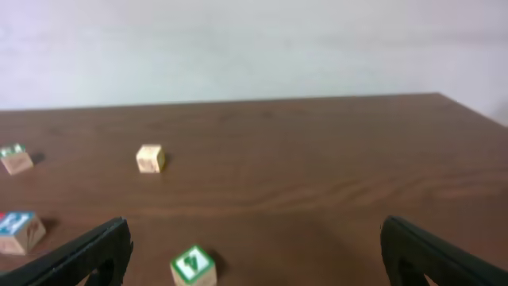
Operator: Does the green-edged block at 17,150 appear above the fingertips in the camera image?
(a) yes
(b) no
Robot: (a) yes
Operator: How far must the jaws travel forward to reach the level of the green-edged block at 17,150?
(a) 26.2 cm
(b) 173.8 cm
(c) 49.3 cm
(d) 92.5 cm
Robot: (a) 26.2 cm
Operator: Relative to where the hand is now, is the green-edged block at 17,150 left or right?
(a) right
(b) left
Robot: (b) left
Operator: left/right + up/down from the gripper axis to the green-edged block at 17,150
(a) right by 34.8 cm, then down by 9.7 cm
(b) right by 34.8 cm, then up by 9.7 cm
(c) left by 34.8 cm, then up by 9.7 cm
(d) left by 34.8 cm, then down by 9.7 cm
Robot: (d) left by 34.8 cm, then down by 9.7 cm
